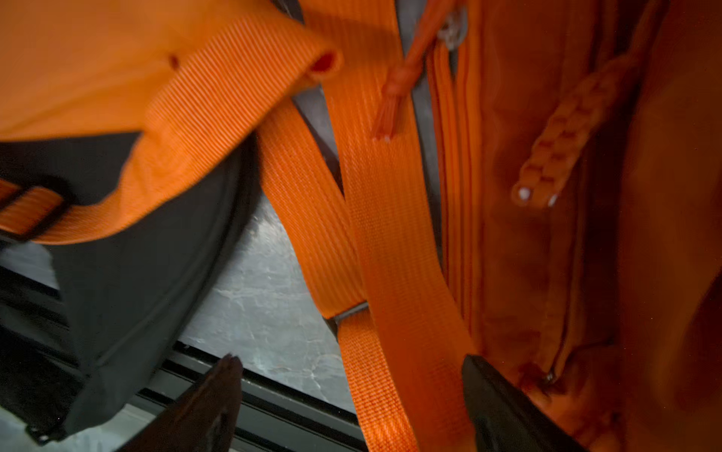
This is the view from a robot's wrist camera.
1. Is the orange strap at <391, 234> within a radius of 4 inches around the gripper fingertips? (yes/no)
Yes.
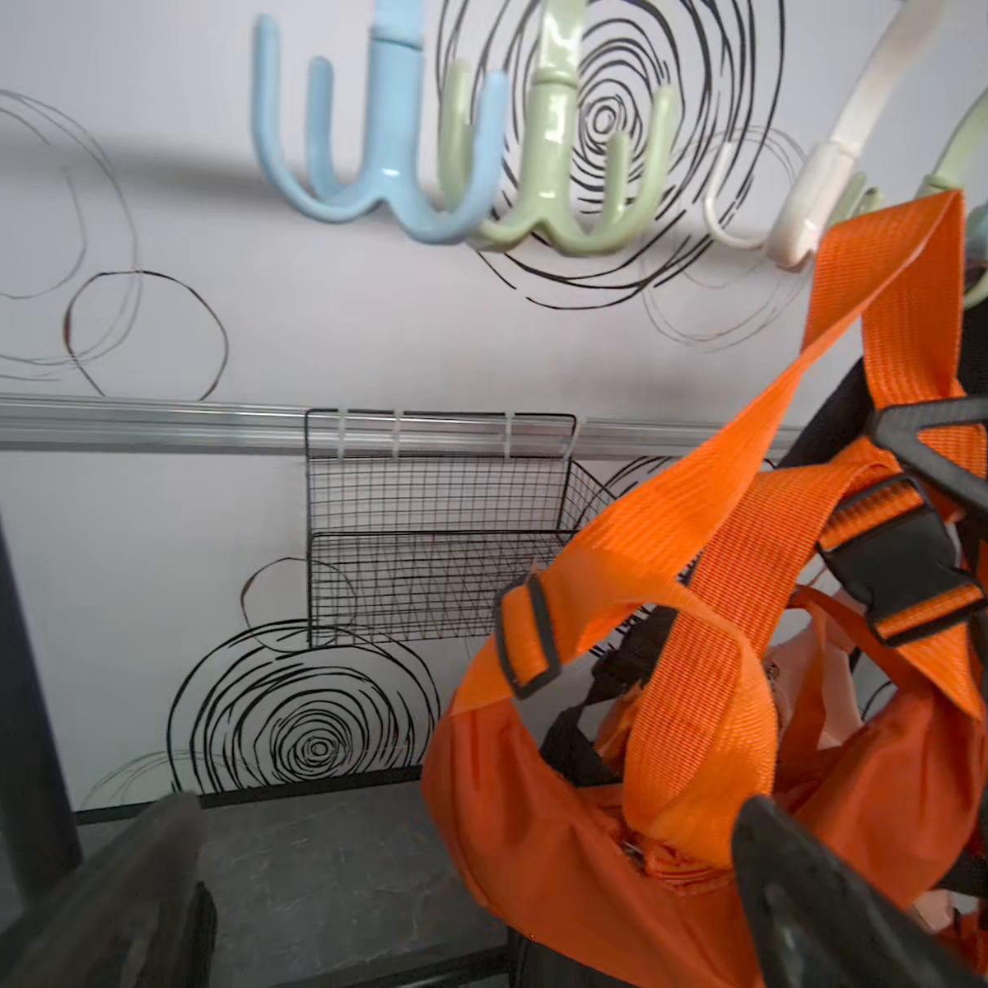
2. Is the black buckle at <894, 556> within a radius of 20 inches around the gripper fingertips? (yes/no)
Yes.
